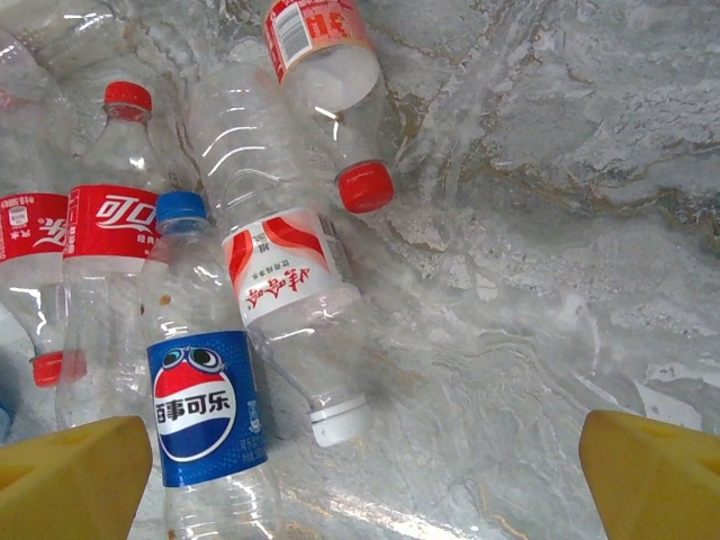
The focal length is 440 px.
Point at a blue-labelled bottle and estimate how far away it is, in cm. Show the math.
Pixel: (221, 484)
Edges: (151, 376), (250, 361)
Span in the image = √((250 − 151)² + (376 − 361)²) = 100 px
Physical span ≈ 5.4 cm
Distance from the camera = focal length × physical span / span in the image = 440 × 5.4 / 100 = 23.8 cm
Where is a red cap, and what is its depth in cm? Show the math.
Pixel: (366, 188)
Edges: (341, 194), (392, 179)
Span in the image = √((392 − 341)² + (194 − 179)²) = 53 px
Physical span ≈ 2.9 cm
Distance from the camera = focal length × physical span / span in the image = 440 × 2.9 / 53 = 24.1 cm
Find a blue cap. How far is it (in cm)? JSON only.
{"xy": [176, 205], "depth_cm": 27.5}
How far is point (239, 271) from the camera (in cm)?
22.9
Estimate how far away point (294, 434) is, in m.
0.274
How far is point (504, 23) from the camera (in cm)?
27.5
